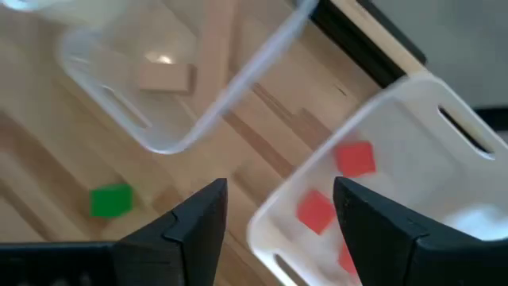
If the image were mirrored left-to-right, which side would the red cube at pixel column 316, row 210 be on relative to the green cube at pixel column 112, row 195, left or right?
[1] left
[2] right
1

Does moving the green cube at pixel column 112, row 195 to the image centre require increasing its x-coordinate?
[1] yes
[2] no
1

